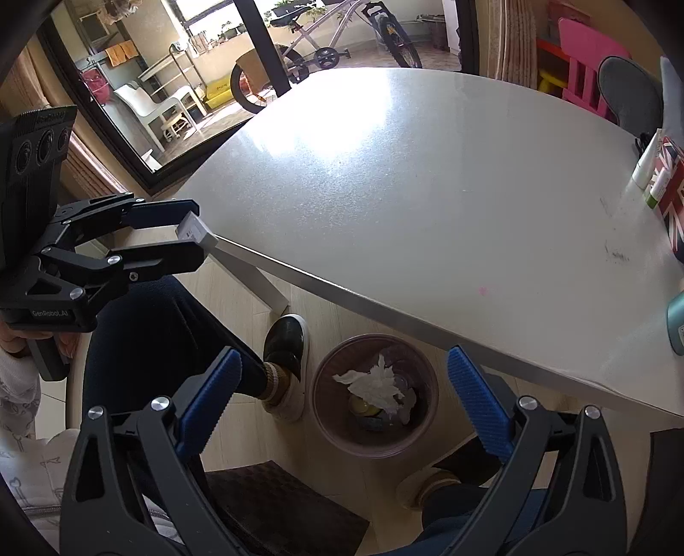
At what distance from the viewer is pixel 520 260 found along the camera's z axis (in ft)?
0.611

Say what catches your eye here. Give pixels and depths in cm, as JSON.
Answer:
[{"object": "crumpled white tissue", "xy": [374, 383], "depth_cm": 54.7}]

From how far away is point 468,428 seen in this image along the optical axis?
0.481m

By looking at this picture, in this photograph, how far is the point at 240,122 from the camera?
1.264 metres

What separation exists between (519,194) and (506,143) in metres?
0.098

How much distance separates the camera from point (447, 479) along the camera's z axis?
13.66 inches

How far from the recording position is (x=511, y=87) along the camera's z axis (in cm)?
33.3

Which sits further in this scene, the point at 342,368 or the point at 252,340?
the point at 252,340

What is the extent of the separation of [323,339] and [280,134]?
0.503 meters

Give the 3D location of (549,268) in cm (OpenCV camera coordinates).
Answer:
(17.7, -0.8, 17.5)

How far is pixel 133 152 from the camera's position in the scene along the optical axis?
3.788 ft

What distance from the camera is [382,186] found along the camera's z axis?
0.867ft

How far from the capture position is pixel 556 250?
179 mm

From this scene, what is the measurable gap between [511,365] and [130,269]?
0.250m

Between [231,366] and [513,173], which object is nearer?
[231,366]

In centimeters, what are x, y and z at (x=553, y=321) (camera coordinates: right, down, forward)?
(16.4, 3.5, 15.5)

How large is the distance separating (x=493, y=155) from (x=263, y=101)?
162.9 centimetres

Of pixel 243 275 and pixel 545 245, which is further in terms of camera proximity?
pixel 243 275
